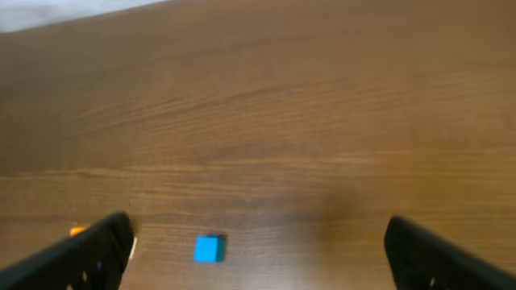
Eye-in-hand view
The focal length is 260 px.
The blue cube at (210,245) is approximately 0.033 metres in width.
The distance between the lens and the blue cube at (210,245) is 0.299 metres.
